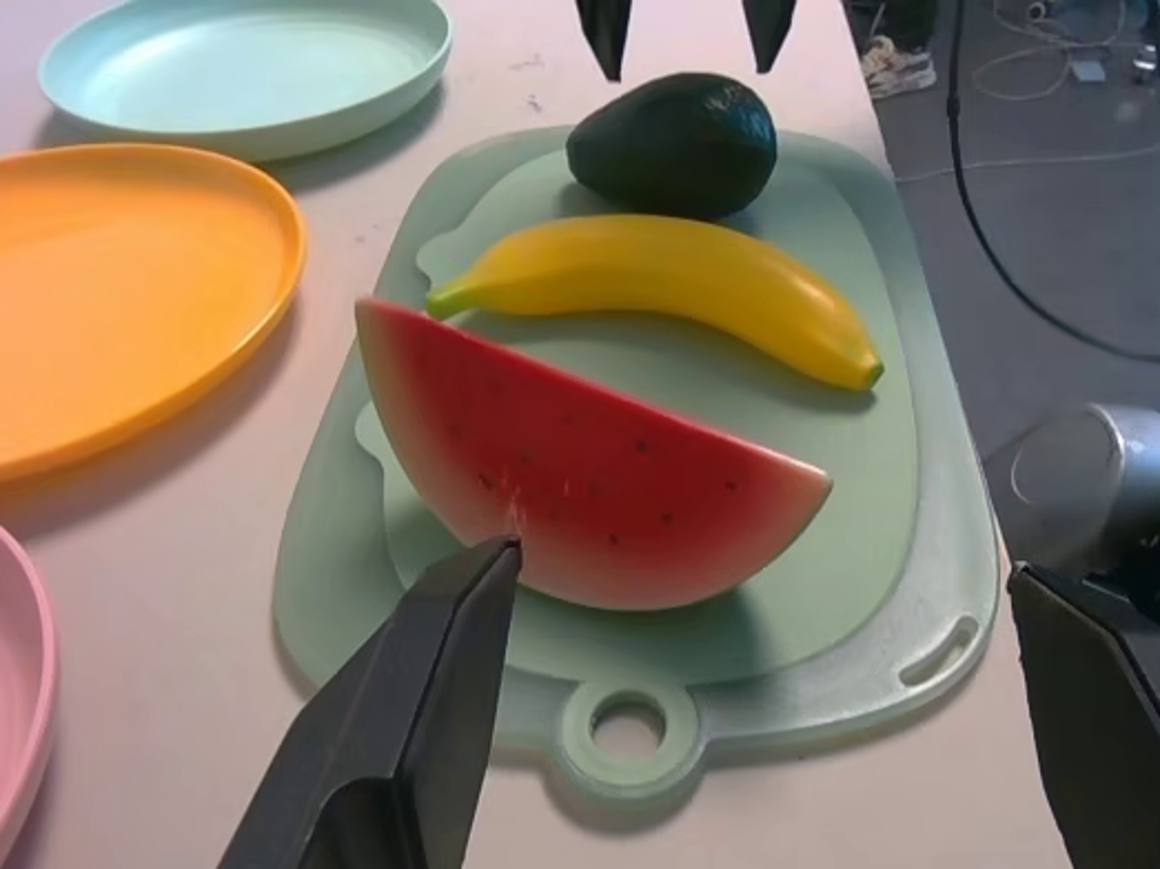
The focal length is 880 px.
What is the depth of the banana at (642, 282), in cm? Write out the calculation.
True size ≈ 13.9 cm
Endpoints: (482, 255), (860, 320)
Size in the image = sqrt((860 - 482)^2 + (320 - 255)^2) = 384 px
Depth = focal length * true size / size in the image = 880 * 13.9 / 384 = 31.9 cm
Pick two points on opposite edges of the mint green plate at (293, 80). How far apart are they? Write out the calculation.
True size ≈ 18.0 cm
Endpoints: (41, 80), (435, 80)
Size in the image = 435 - 41 = 394 px
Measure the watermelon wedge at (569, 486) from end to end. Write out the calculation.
True size ≈ 10.6 cm
Endpoints: (380, 413), (766, 563)
Size in the image = sqrt((766 - 380)^2 + (563 - 413)^2) = 414 px
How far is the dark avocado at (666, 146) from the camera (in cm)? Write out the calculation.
True size ≈ 8.6 cm
Endpoints: (568, 146), (775, 146)
Size in the image = 775 - 568 = 207 px
Depth = focal length * true size / size in the image = 880 * 8.6 / 207 = 36.6 cm
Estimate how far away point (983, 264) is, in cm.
177.4
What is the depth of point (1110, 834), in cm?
9.4
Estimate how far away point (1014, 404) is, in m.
1.52
